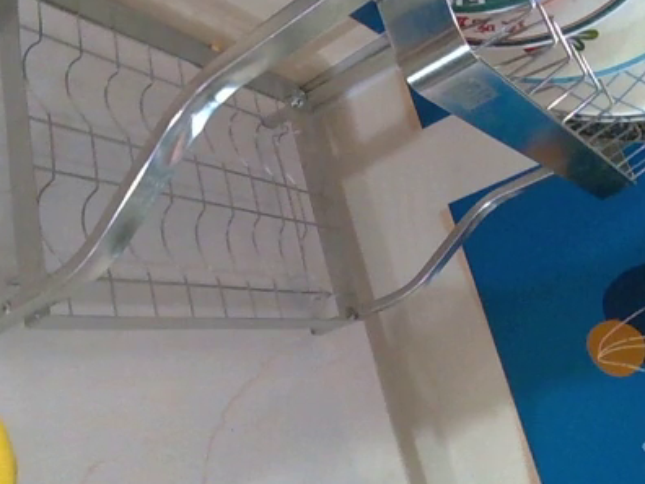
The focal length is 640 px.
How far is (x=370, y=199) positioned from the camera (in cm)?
90.7

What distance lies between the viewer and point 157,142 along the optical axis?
0.320 m

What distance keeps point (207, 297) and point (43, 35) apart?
26.5 cm

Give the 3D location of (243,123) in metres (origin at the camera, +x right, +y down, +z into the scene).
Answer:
(-0.092, -0.139, 0.739)

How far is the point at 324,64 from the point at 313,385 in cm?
43.3

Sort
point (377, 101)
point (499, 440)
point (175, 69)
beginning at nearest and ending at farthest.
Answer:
point (175, 69), point (499, 440), point (377, 101)

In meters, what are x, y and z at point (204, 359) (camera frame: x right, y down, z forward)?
(-0.105, 0.104, 0.577)

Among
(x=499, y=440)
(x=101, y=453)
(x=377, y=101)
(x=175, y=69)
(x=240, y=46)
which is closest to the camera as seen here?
(x=240, y=46)

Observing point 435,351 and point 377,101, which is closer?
point 435,351

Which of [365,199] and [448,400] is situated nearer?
[448,400]

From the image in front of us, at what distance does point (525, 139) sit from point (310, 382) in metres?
0.419

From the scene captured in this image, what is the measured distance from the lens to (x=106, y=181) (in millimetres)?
529

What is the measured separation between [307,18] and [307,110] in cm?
51.9

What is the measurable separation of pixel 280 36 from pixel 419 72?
0.067 metres

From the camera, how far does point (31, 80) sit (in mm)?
492

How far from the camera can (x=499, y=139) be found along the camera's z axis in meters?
0.324

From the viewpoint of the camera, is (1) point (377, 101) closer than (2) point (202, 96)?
No

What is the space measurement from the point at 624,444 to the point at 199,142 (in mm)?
558

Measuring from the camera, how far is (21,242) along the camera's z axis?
0.421 m

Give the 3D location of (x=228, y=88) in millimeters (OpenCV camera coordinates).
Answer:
(-45, -74, 305)

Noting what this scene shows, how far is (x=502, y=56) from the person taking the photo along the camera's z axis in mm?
327

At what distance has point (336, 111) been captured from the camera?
95.0 centimetres

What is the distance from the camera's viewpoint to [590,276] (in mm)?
732
